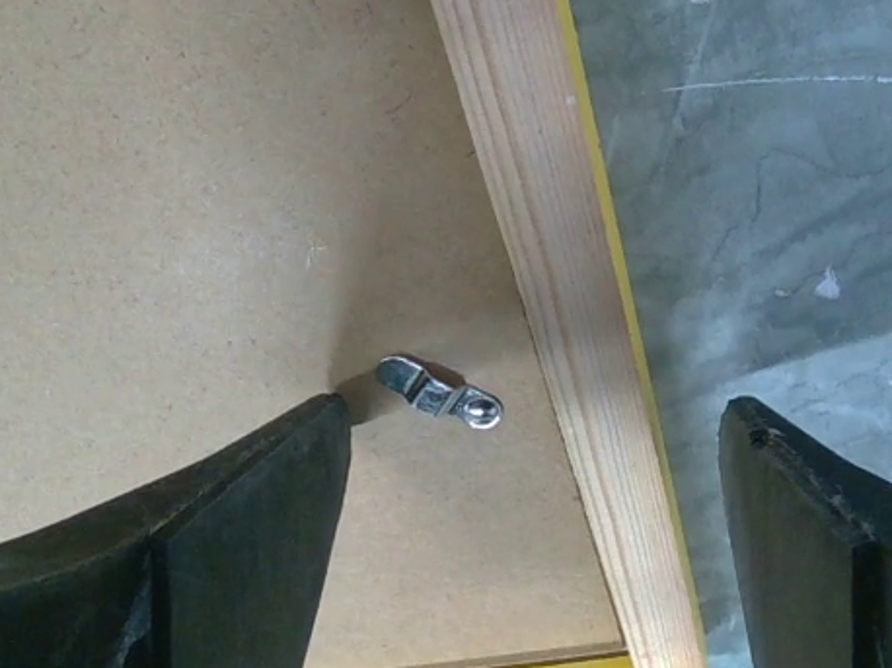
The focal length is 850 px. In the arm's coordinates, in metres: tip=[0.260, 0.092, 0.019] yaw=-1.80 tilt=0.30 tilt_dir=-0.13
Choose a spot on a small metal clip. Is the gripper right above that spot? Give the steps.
Small metal clip: pixel (433, 388)
Where the gripper would land: (536, 392)
Error right in the image ~ -0.018 m
Error up in the image ~ 0.002 m
Image right, in the arm's axes = (cos(yaw), sin(yaw)) = (cos(-1.80), sin(-1.80)) = (-0.227, -0.974)
Image up, in the arm's axes = (-sin(yaw), cos(yaw)) = (0.974, -0.227)
Move = error right * image right + error up * image up = -0.018 * (-0.227, -0.974) + 0.002 * (0.974, -0.227) = (0.006, 0.017) m
Goal = tip + move = (0.260, 0.092) + (0.006, 0.017) = (0.266, 0.109) m
Distance to move = sqrt(0.006**2 + 0.017**2) = 0.018 m
Lined up (within 0.02 m)? 0.018 < 0.02, so yes
